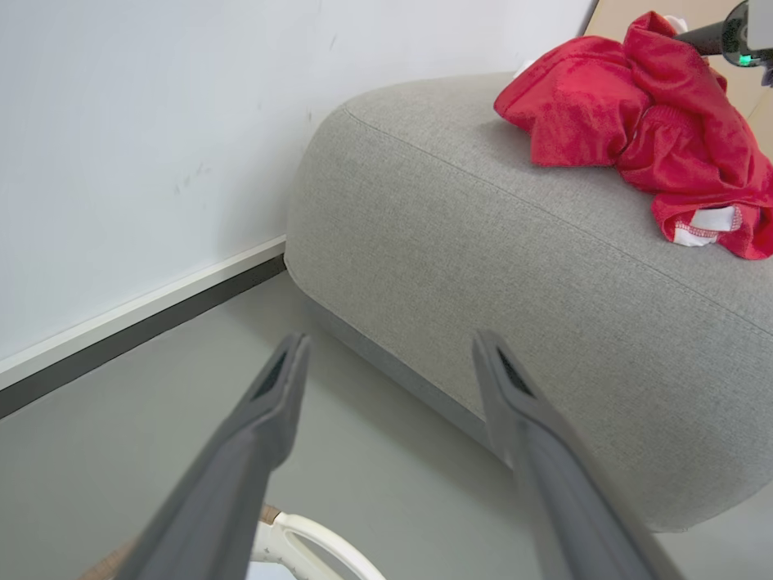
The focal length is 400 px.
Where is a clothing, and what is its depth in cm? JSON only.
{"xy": [643, 140], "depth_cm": 32.4}
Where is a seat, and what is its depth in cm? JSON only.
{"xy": [513, 270], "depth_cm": 34.4}
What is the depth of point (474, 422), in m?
0.448
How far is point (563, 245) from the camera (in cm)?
32.8
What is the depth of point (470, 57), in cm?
81.9
